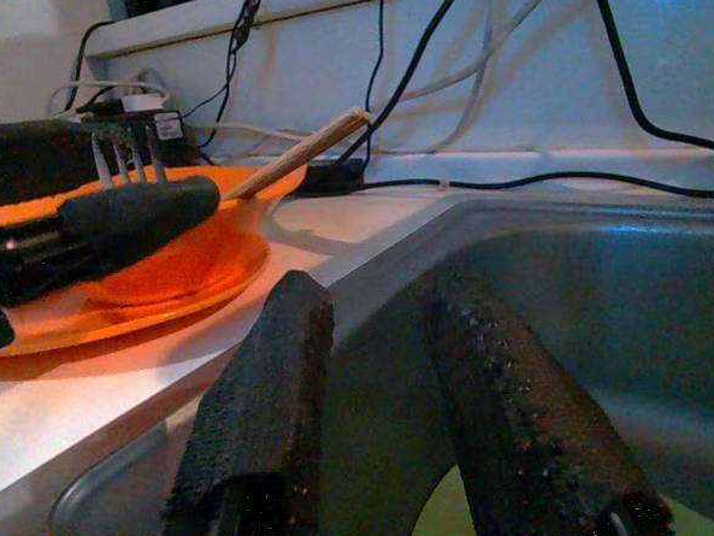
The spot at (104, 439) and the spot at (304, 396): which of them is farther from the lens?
the spot at (104, 439)
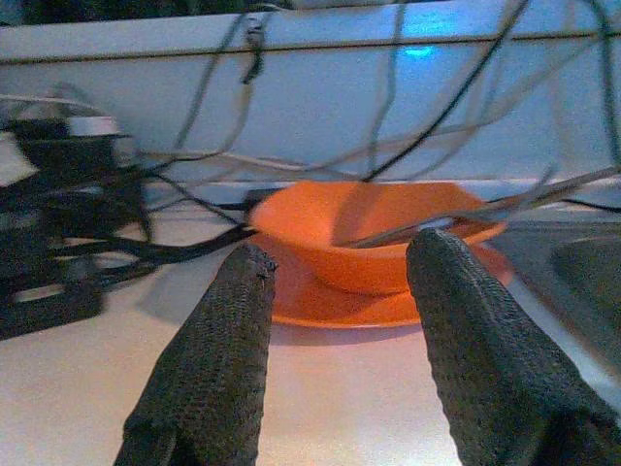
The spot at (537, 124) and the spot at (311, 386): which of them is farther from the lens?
the spot at (537, 124)
